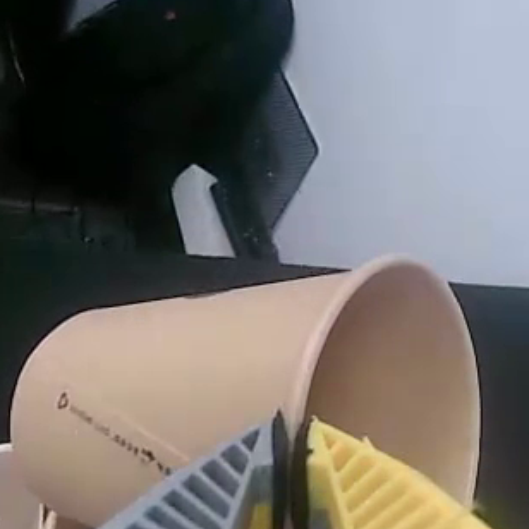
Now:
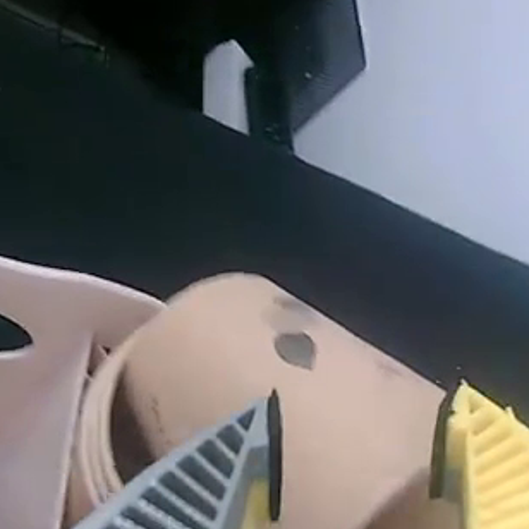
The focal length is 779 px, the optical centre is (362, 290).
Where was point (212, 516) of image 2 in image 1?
on the gripper
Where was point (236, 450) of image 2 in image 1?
on the gripper
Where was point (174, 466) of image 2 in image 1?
on the gripper
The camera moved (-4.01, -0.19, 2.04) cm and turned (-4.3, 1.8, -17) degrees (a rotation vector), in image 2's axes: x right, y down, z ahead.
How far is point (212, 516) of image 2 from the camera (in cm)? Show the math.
Same point in image 1: it moves with the camera, so can't triangulate
Estimated depth ≈ 10.1 cm
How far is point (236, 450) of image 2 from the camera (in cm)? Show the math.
Same point in image 1: it moves with the camera, so can't triangulate
Estimated depth ≈ 11.6 cm
